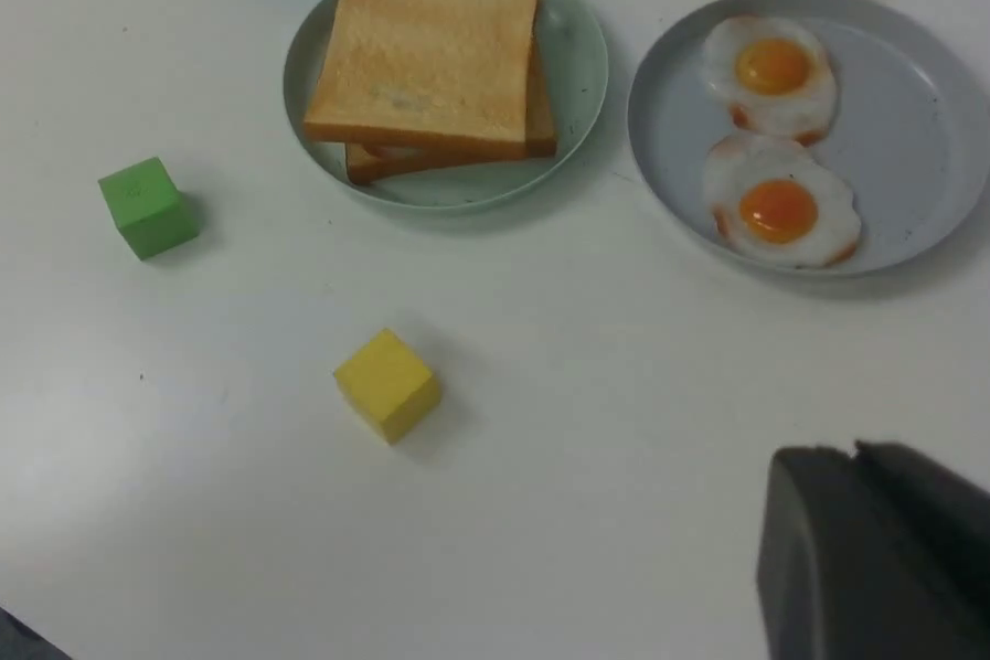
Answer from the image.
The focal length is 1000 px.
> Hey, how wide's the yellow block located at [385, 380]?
Roughly 4.4cm
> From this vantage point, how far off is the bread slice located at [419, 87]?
Roughly 52.8cm
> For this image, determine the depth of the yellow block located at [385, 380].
Roughly 46.8cm
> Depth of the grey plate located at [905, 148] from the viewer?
Roughly 53.7cm
